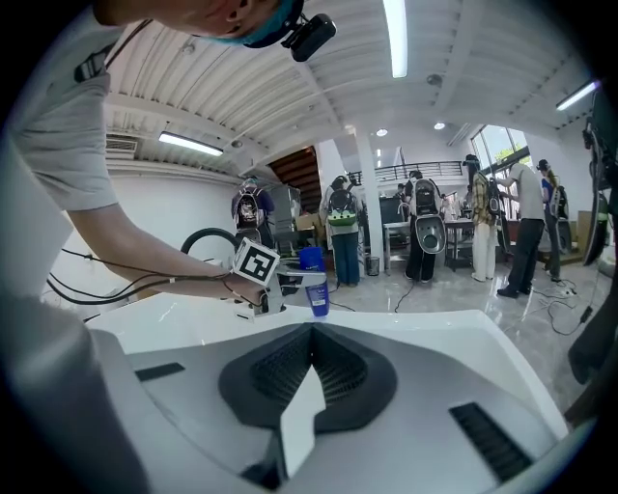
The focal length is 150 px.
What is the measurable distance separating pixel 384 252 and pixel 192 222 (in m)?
4.289

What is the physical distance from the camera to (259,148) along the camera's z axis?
2.731 m

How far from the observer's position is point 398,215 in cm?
240.5

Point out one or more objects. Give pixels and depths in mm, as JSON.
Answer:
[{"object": "bottle", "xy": [319, 300], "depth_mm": 356}]

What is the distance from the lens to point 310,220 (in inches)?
112.03

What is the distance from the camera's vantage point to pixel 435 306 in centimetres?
115.6

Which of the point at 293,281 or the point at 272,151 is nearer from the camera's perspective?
the point at 293,281

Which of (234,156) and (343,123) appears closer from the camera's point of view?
(343,123)

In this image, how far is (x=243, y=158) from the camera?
312.6 cm

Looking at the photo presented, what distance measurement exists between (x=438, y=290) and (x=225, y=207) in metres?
4.997

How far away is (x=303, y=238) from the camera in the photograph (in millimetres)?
2673

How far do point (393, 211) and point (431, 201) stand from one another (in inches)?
40.97

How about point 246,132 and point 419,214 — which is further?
point 246,132

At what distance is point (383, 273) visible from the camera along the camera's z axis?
2293 millimetres

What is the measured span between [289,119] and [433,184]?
256.1 centimetres

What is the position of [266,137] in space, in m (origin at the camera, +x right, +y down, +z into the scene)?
(-0.920, -2.405, 2.530)

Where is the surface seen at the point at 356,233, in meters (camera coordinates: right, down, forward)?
(0.610, -0.246, 1.867)

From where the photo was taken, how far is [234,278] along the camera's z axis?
270 millimetres
